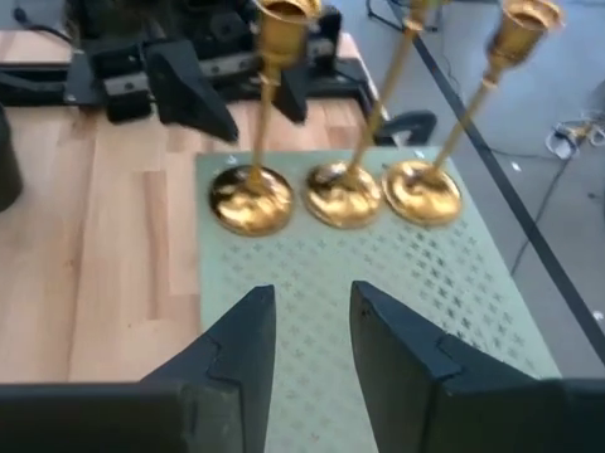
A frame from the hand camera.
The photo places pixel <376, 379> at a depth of 86 millimeters.
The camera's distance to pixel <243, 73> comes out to 301 millimeters.
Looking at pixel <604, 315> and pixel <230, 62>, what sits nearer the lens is pixel <230, 62>.
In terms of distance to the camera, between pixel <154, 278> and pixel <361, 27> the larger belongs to pixel <361, 27>.
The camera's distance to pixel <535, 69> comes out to 2366 millimeters.
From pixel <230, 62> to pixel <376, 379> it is 262 millimeters.
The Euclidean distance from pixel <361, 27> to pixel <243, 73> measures 2311 millimeters.
